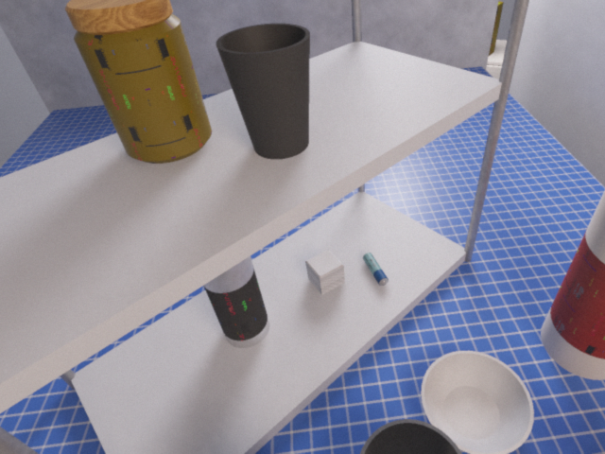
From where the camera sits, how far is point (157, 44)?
286 millimetres

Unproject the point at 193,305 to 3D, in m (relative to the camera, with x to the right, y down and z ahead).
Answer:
(-0.137, 0.101, 0.537)

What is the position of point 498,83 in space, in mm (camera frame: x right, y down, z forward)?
(193, -141, 390)

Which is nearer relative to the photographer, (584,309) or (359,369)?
(584,309)

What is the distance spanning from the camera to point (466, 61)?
3.415 ft

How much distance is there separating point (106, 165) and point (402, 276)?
360 millimetres

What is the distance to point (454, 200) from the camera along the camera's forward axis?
65.6cm

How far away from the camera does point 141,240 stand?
0.893 ft

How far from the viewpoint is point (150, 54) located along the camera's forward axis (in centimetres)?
28.6

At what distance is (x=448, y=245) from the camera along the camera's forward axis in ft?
1.839

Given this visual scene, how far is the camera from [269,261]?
580mm

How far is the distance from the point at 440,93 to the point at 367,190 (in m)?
0.325

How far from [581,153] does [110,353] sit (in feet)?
3.043

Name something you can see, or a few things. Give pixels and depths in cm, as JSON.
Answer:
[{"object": "bowl", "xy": [477, 402], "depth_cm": 40.9}, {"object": "battery", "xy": [375, 269], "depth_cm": 52.6}, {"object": "block", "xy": [325, 271], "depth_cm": 50.5}]

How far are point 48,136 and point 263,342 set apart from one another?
80.6cm

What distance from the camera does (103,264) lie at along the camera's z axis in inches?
10.22

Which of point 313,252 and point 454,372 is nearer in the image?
point 454,372

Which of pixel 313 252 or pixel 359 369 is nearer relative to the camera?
pixel 359 369
